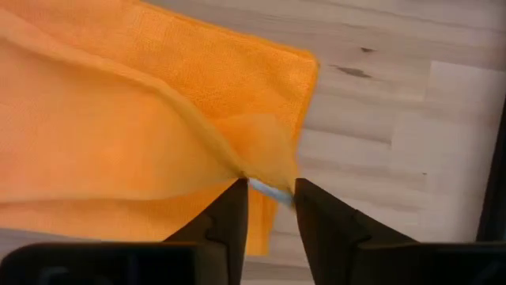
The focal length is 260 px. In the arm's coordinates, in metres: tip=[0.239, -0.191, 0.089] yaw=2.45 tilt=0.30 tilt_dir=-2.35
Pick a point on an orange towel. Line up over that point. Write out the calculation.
Orange towel: pixel (155, 101)
Spot straight below the gripper: (260, 160)
Offset right in the picture ≈ -0.075 m
Offset up in the picture ≈ 0.044 m
Picture right, in the arm's axes = (cos(yaw), sin(yaw)) = (cos(2.45), sin(2.45)) = (-0.770, 0.638)
Picture up, in the arm's axes = (-sin(yaw), cos(yaw)) = (-0.638, -0.770)
Move = offset right × picture right + offset up × picture up = -0.075 × (-0.770, 0.638) + 0.044 × (-0.638, -0.770) = (0.030, -0.082) m
Target = tip + move = (0.239, -0.191) + (0.030, -0.082) = (0.269, -0.273) m
Length of the move = √(0.030² + (-0.082)²) = 0.087 m
Lined up to begin with (within 0.02 m)? 0.087 ≥ 0.02, so no
